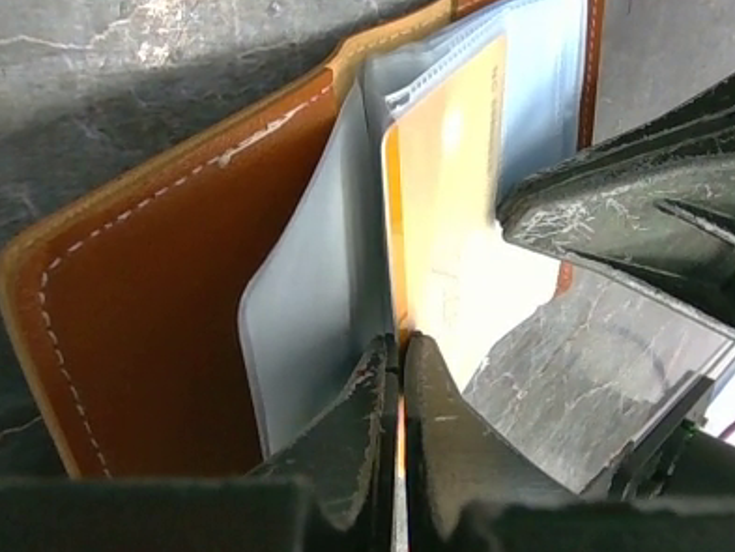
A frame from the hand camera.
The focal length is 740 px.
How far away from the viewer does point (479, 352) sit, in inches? 7.7 in
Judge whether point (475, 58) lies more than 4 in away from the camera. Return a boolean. True
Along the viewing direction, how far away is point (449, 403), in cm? 10.7 cm
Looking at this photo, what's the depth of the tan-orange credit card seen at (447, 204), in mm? 152 mm
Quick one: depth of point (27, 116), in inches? 3.5 in
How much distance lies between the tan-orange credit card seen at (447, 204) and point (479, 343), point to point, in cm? 5.4 cm
